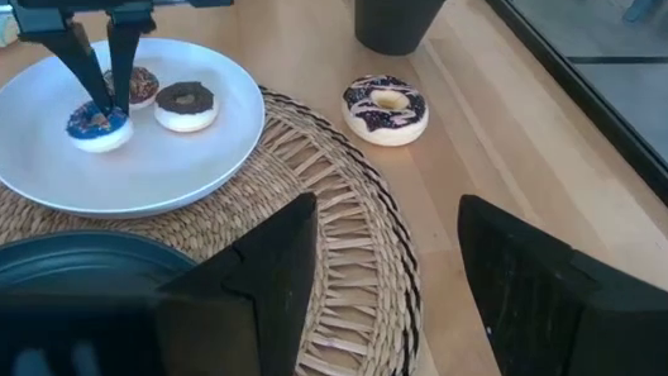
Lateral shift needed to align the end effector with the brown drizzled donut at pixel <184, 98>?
Left by 14.9 centimetres.
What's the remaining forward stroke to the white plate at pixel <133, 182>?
17.6 centimetres.
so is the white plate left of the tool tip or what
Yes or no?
Yes.
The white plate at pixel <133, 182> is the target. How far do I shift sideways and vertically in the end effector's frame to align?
Left by 17.0 centimetres, then down by 6.9 centimetres.
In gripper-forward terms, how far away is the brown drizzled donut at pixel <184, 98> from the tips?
23.7 centimetres.
